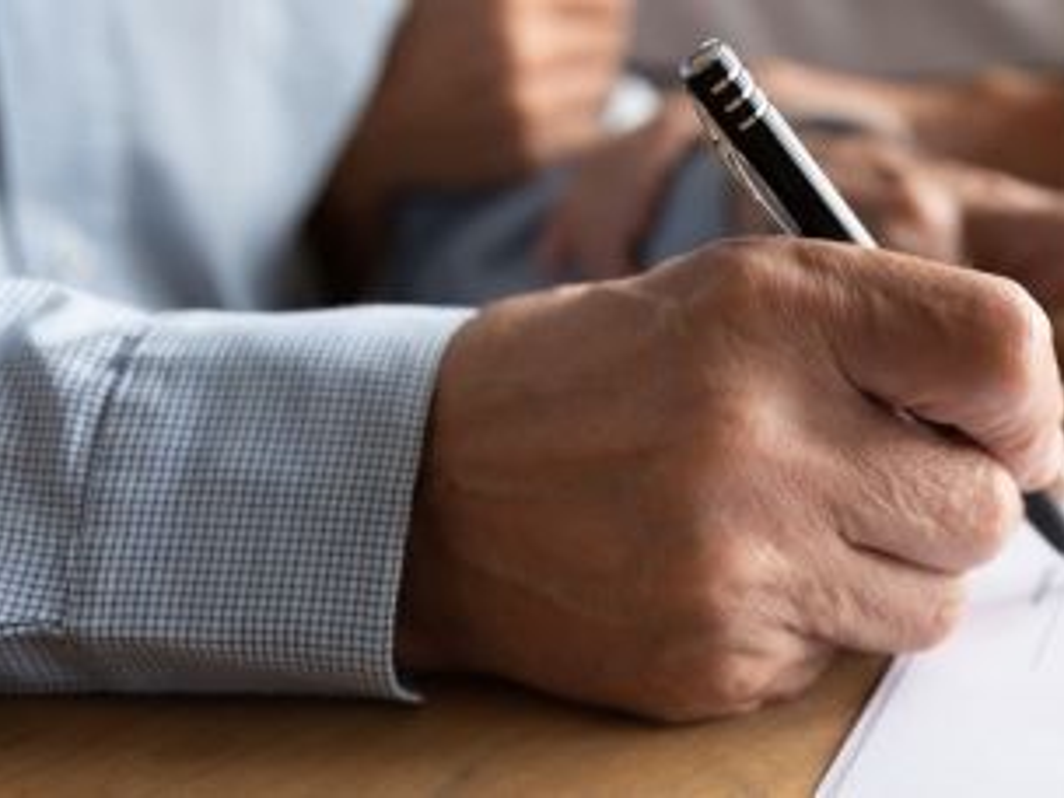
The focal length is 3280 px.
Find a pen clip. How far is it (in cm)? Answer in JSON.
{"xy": [747, 173], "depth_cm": 68.8}
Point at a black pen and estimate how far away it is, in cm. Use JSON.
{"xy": [803, 201], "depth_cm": 69.2}
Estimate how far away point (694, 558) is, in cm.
66.6
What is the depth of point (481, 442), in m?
0.683
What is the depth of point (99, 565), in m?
0.681
